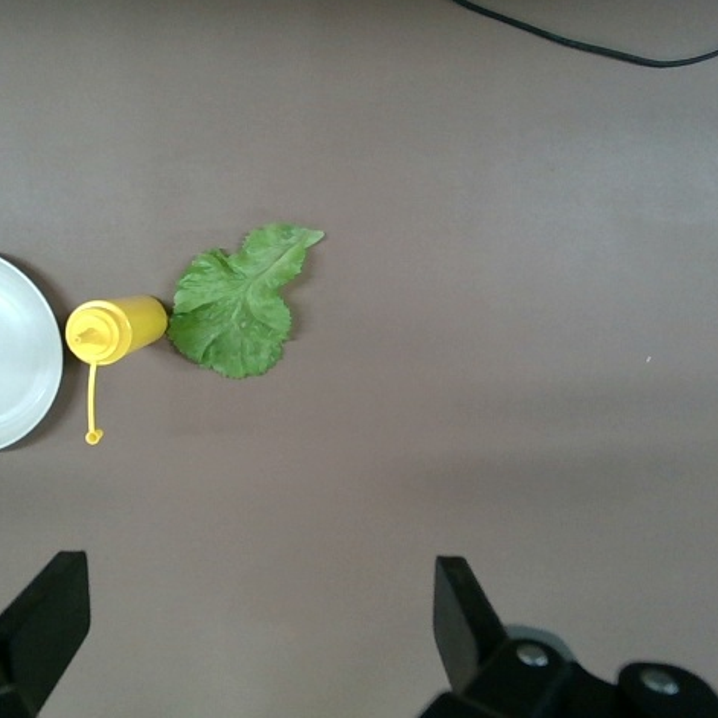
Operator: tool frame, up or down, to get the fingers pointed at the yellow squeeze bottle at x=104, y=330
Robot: Go up.
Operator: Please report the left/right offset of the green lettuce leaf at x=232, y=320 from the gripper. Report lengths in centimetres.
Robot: 5.4 centimetres to the left, approximately.
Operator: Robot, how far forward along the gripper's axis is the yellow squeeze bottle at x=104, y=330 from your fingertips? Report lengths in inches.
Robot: 10.3 inches ahead.
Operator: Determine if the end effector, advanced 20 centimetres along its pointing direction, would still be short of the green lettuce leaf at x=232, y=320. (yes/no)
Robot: yes
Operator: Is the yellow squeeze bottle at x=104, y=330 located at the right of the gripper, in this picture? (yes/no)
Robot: no
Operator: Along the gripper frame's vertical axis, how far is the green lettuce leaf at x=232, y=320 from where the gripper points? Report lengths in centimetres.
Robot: The gripper should go 4.6 centimetres up.
